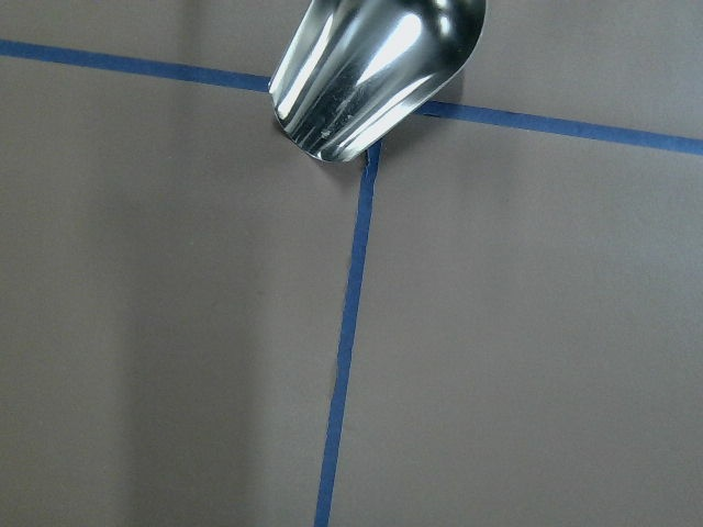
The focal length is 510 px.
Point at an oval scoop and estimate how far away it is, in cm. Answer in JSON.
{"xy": [365, 60], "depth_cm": 31.2}
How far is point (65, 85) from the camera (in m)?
0.328
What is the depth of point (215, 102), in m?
0.332
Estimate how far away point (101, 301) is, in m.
0.340
